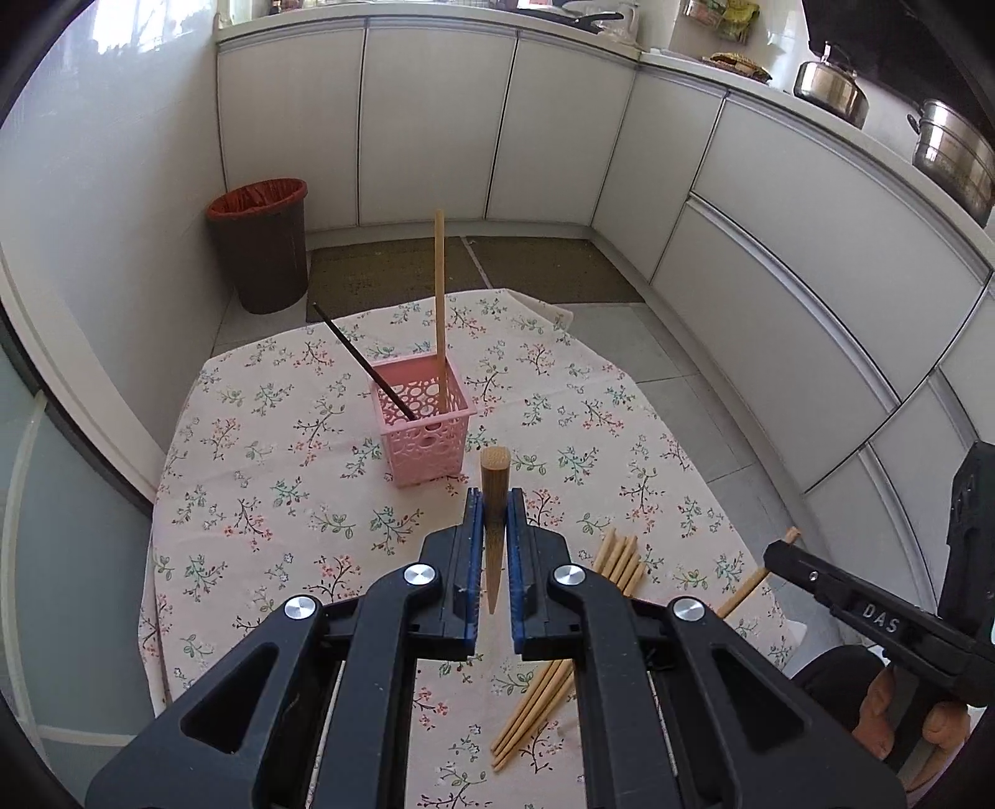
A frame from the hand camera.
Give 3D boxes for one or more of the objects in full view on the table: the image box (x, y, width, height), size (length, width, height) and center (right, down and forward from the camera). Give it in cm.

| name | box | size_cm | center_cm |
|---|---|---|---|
| pink plastic basket | [371, 354, 105, 133] | [8.3, 7.8, 10.0] | [-6.9, 1.7, 34.4] |

